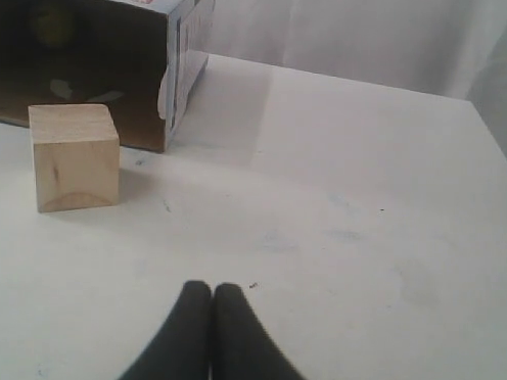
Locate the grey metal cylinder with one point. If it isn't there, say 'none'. none
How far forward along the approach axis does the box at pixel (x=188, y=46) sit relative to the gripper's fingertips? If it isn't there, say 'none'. 41.3 centimeters or so.
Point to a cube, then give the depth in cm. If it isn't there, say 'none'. (x=73, y=156), 36.5 centimeters
